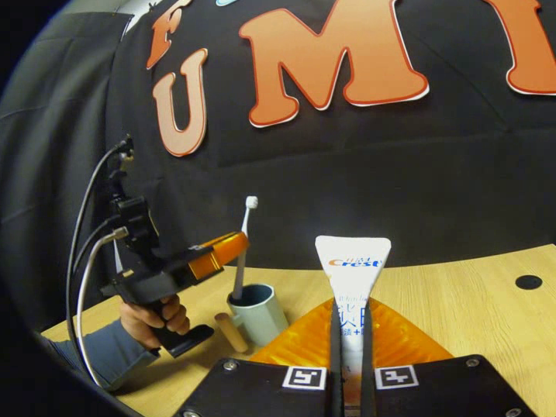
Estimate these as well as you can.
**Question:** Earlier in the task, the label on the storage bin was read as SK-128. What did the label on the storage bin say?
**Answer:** The storage bin's label said SK-128.

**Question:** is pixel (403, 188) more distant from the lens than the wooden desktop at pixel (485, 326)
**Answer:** Yes.

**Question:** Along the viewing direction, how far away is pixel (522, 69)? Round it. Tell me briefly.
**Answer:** Depth: 19 cm.

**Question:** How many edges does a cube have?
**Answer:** A cube has twelve edges.

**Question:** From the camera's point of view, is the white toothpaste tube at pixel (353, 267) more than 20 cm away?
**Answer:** No.

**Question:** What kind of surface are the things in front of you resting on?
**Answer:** A light wooden tabletop.

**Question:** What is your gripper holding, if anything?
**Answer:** It is holding a white Crest toothpaste tube between its fingers.

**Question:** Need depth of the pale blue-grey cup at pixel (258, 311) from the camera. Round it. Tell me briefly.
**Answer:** 30 cm or so.

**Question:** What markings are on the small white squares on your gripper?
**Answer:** They have black, blocky marker patterns on them.

